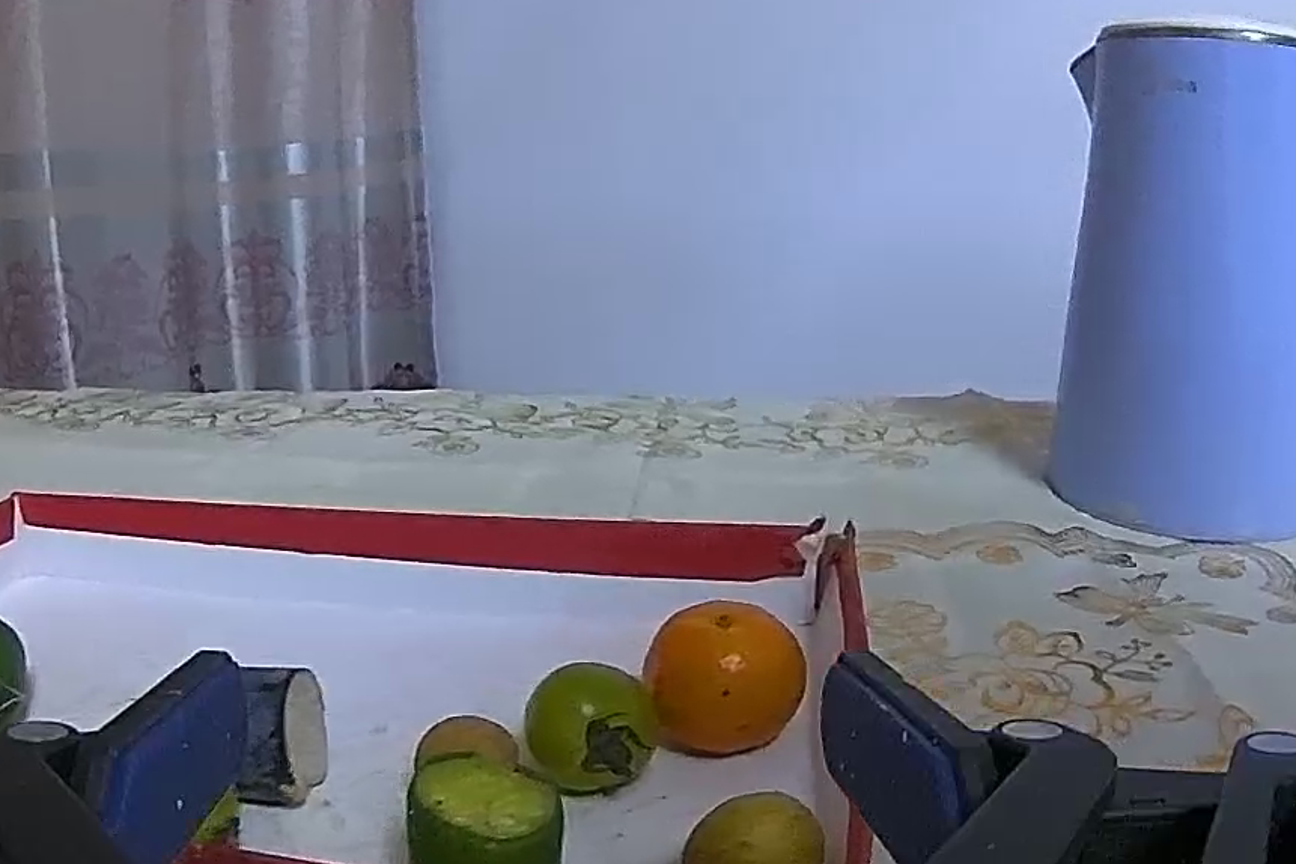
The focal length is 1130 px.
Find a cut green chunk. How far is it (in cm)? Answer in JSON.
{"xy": [486, 818], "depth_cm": 22.2}
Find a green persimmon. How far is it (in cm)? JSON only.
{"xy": [586, 724], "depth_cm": 27.4}
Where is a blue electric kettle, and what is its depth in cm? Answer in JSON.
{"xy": [1239, 285], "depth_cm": 41.9}
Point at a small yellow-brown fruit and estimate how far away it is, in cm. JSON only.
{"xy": [753, 845], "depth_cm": 22.1}
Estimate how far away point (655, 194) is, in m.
1.26
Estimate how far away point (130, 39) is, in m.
1.09
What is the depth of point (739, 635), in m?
0.29
